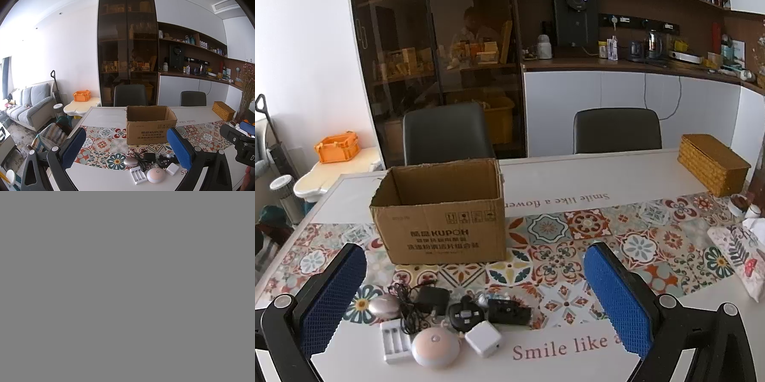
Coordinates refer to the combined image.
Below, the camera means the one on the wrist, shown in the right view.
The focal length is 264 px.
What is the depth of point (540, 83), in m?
1.151
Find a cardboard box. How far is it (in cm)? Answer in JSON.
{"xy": [441, 218], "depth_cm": 42.5}
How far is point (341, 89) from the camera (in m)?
1.648
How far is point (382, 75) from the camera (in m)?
1.314
